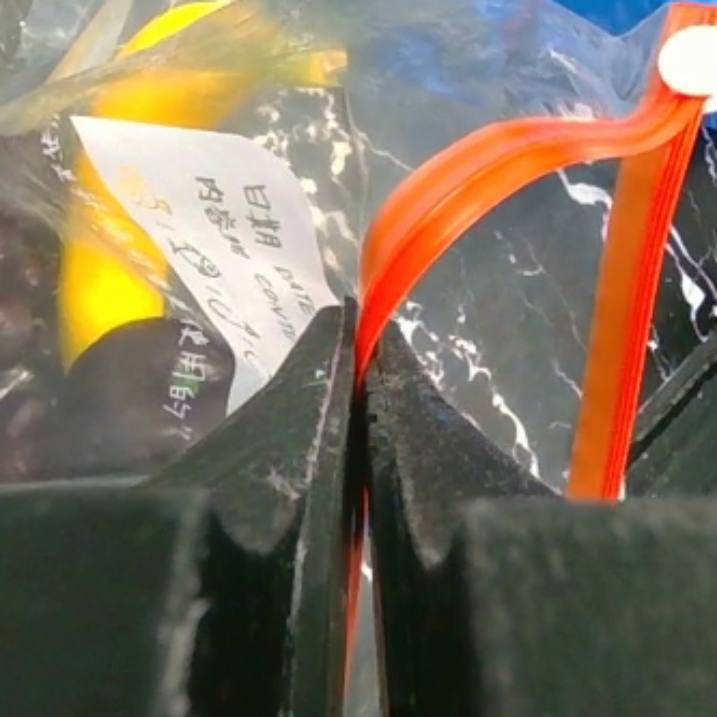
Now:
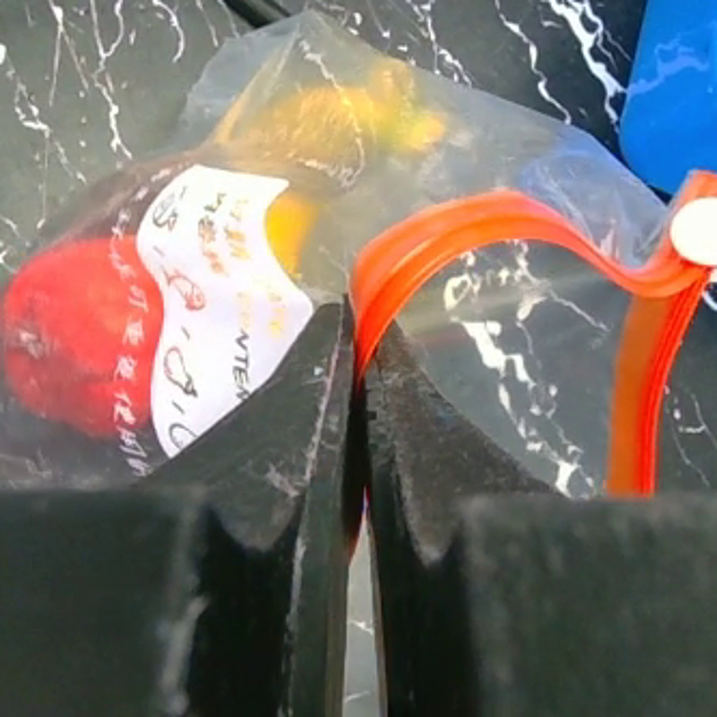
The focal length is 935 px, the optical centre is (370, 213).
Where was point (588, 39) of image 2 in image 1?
out of view
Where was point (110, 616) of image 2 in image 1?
on the gripper
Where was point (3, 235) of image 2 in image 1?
out of view
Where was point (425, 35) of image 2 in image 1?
out of view
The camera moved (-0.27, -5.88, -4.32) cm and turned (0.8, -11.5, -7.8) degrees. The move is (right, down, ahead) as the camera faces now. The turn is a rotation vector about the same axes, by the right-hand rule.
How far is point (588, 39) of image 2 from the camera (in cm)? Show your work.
Same point in image 1: out of view, so can't triangulate
Estimated depth ≈ 49.9 cm
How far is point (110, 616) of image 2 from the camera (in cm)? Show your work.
Same point in image 1: it moves with the camera, so can't triangulate
Estimated depth ≈ 3.3 cm
